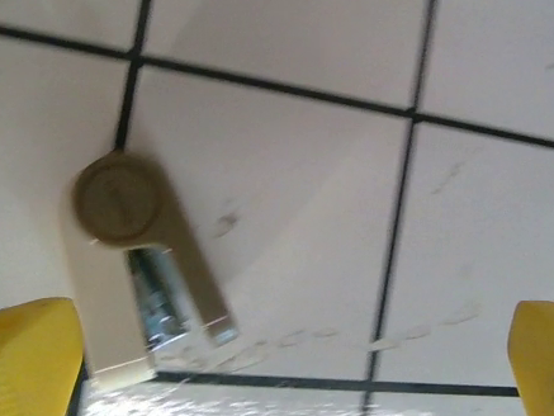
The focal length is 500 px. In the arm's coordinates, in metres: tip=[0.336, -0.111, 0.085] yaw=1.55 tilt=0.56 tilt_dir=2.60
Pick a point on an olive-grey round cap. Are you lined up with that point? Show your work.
Olive-grey round cap: pixel (117, 201)
Spot straight below the gripper: (224, 246)
Gap right in the picture ≈ -0.033 m
Gap up in the picture ≈ 0.019 m
Picture right, in the arm's axes = (cos(yaw), sin(yaw)) = (cos(1.55), sin(1.55)) = (0.021, 1.000)
Picture up, in the arm's axes = (-sin(yaw), cos(yaw)) = (-1.000, 0.021)
Move = gap right × picture right + gap up × picture up = -0.033 × (0.021, 1.000) + 0.019 × (-1.000, 0.021) = (-0.020, -0.033) m
New position = tip + move = (0.336, -0.111) + (-0.020, -0.033) = (0.316, -0.144) m
Length of the move = √((-0.020)² + (-0.033)²) = 0.039 m
Lined up (within 0.02 m)? 0.039 ≥ 0.02, so no
